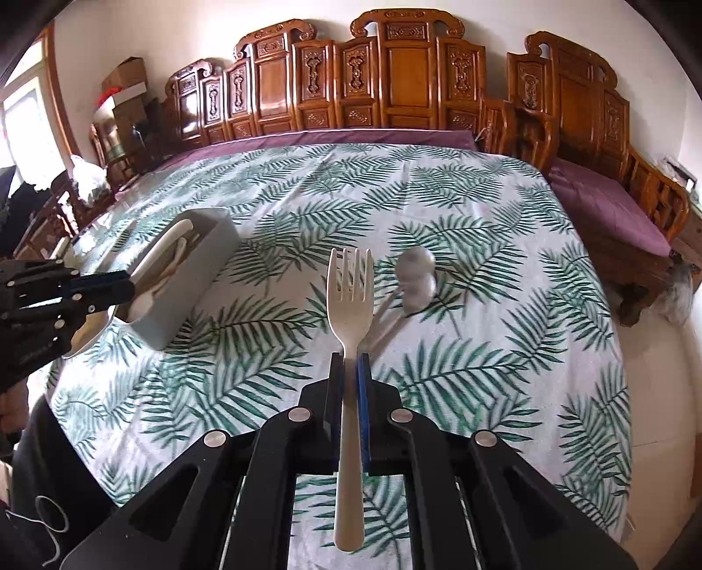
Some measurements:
depth check: the cream plastic fork @ 350,307 vs the spot at 268,316, which is farther
=> the spot at 268,316
Check which of the spot at 240,342 and the spot at 267,402 is farther from the camera.
=> the spot at 240,342
What depth would a depth sensor at the camera report for the spot at 348,285? Report lengths in centimetres.
=> 15.2 cm
If I drew a straight line from the spot at 276,148 to the cream plastic fork @ 350,307, how long would it be? Report lengths in centimetres.
=> 69.6 cm
Given the spot at 141,435 and the spot at 276,148, return the one closer to the camera.
=> the spot at 141,435
the spot at 497,398 further than 10 cm from cam
=> yes
I want to know how far the spot at 268,316 is from the spot at 240,342. Report lengths in centimetres.
=> 4.0 cm
